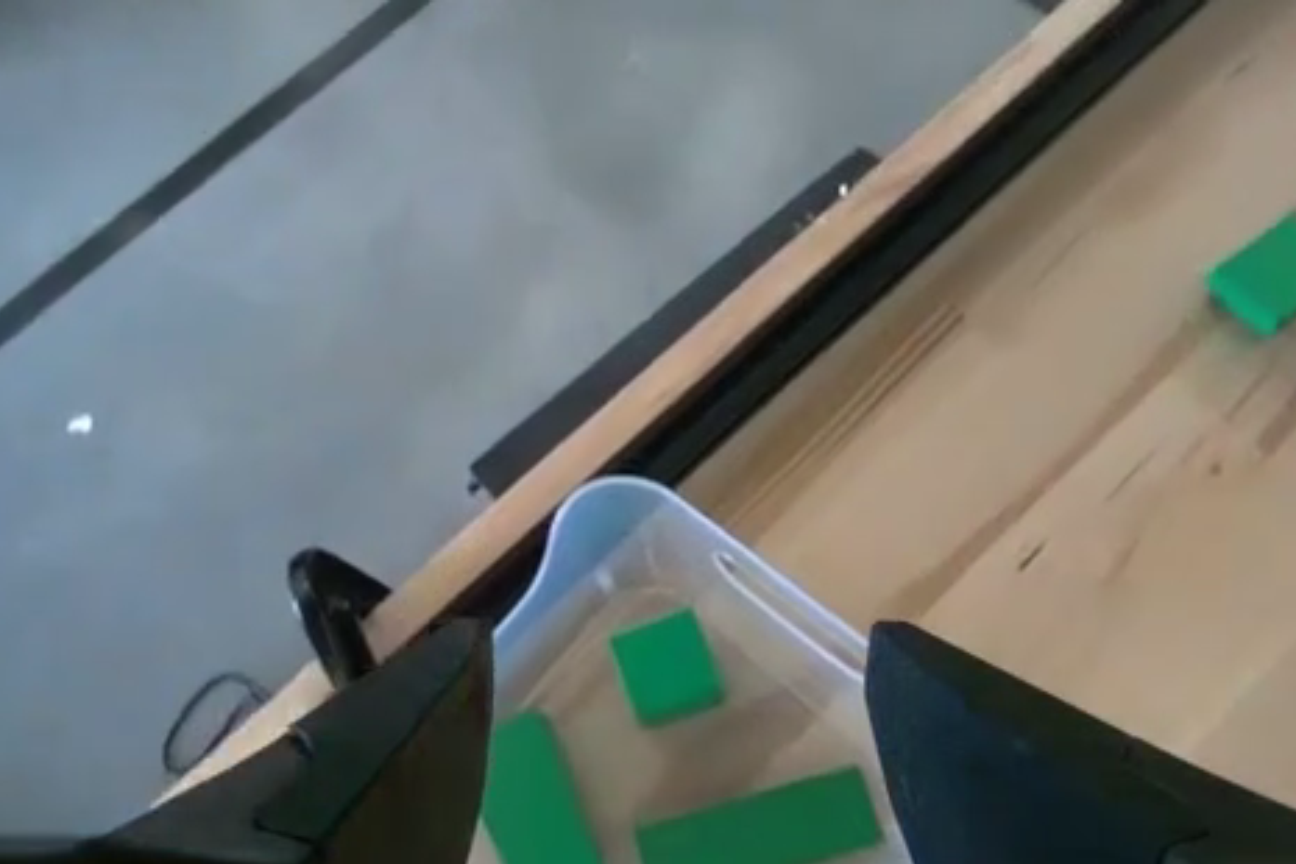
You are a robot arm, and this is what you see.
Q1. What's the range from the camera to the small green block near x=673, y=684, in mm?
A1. Estimated at 293 mm.

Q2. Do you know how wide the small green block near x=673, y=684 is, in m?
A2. The small green block near x=673, y=684: about 0.030 m.

